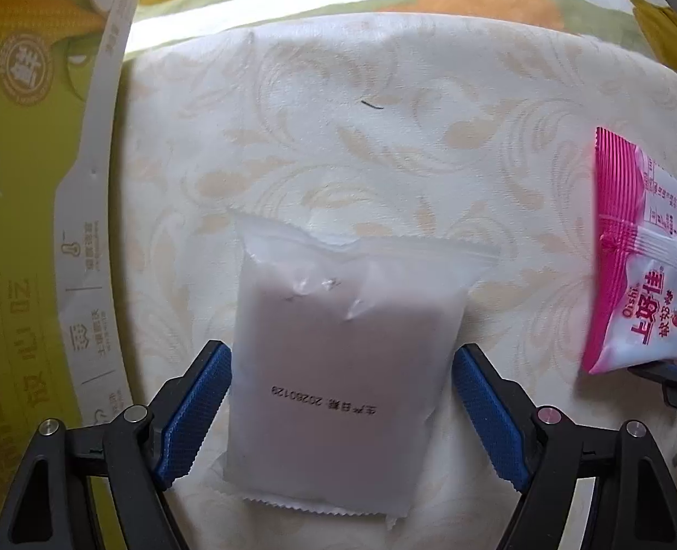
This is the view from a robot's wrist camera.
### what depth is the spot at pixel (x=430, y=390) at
10.4 centimeters.

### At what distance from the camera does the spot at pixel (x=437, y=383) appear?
10.4 centimeters.

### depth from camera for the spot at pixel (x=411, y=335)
10.1 centimeters.

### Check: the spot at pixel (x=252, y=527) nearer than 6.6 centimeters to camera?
No.

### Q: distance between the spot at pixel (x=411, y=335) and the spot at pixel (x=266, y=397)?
5.0 centimeters.

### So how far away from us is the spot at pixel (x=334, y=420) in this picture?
10.5 centimeters.

